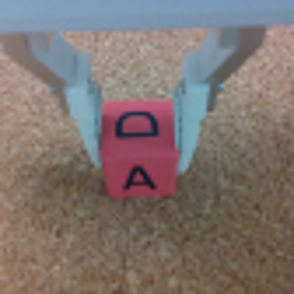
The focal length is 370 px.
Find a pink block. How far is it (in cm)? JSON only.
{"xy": [141, 155], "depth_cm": 16.6}
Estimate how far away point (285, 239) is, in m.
0.177
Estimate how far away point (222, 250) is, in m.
0.174
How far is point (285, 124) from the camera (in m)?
0.219
